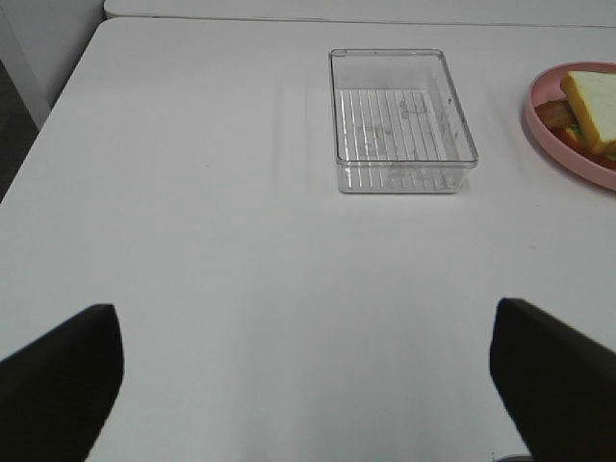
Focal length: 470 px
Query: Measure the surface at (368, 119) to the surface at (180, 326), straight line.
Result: Measured point to point, the surface at (368, 119) and the surface at (180, 326) are 317 millimetres apart.
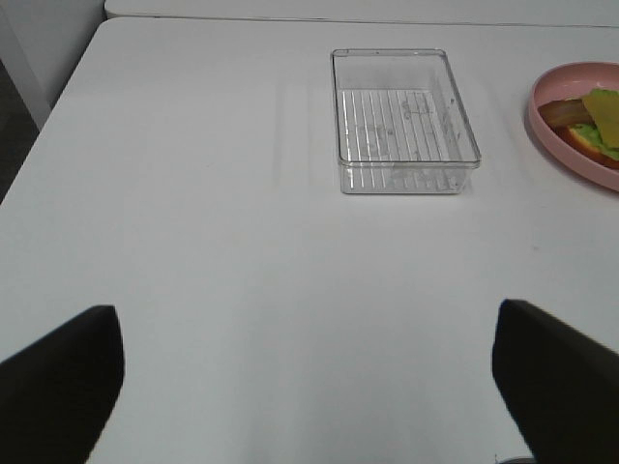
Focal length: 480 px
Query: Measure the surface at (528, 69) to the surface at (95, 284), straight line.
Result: Measured point to point, the surface at (528, 69) and the surface at (95, 284) are 571 millimetres apart.
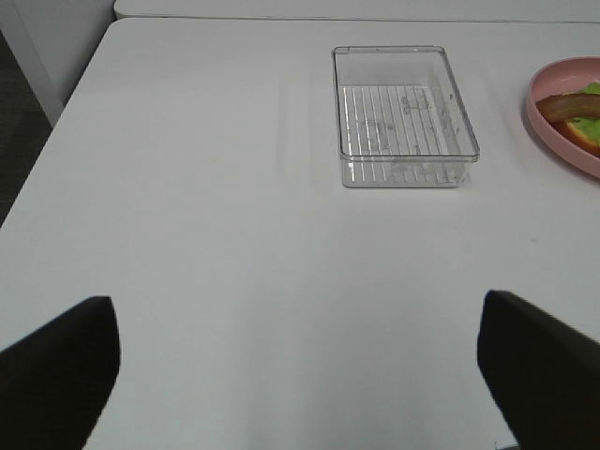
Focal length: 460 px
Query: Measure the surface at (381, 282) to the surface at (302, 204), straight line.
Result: Measured point to point, the surface at (381, 282) and the surface at (302, 204) are 112 millimetres apart.
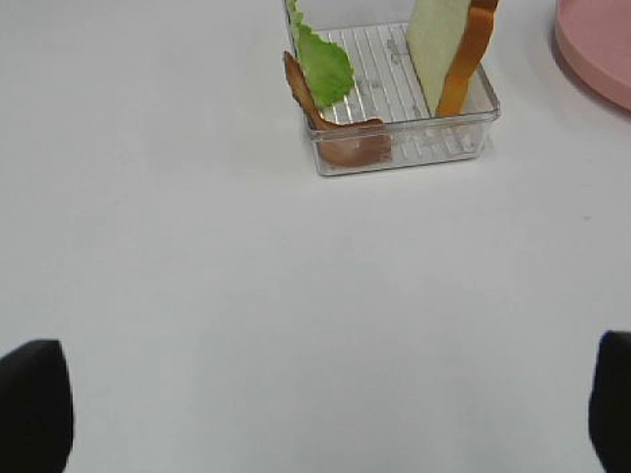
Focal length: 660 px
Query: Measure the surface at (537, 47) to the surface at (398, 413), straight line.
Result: Measured point to point, the surface at (537, 47) and the surface at (398, 413) are 355 millimetres apart.
